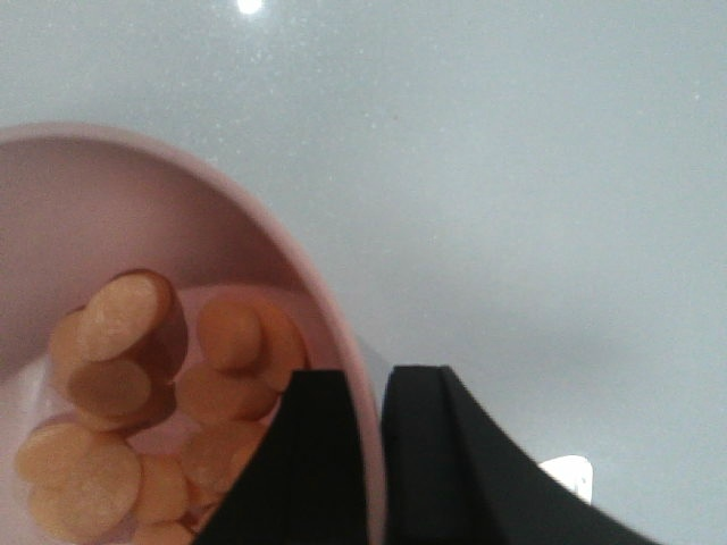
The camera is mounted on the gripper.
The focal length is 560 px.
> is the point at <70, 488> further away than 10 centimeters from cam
yes
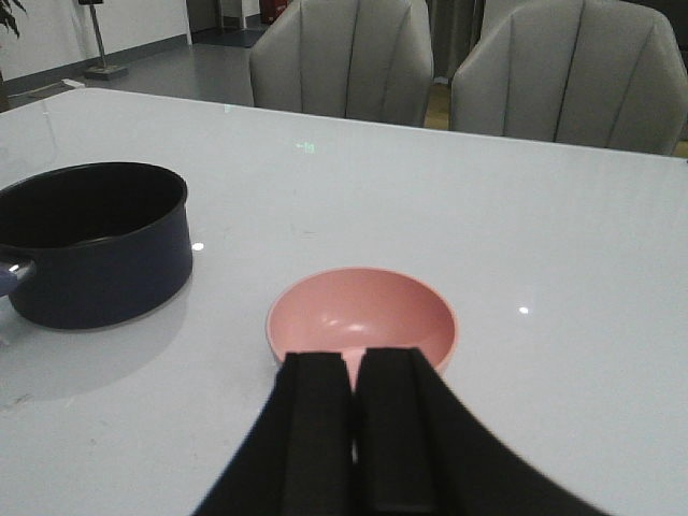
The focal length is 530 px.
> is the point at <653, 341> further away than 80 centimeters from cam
no
